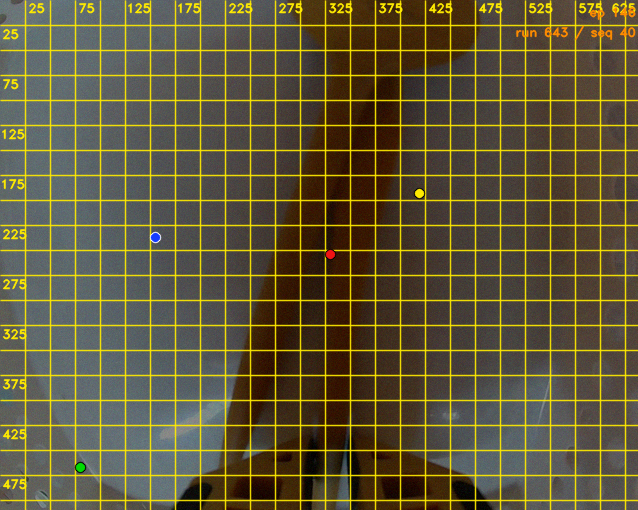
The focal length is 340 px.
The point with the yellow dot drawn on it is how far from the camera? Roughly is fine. It's 68 millimetres away.
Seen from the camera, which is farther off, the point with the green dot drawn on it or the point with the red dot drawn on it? The point with the green dot drawn on it is farther.
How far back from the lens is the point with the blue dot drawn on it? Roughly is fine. That's 73 millimetres.
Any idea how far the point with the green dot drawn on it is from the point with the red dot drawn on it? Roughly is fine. It's about 148 millimetres.
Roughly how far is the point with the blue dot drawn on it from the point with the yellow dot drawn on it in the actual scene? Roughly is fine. Estimated: 62 millimetres.
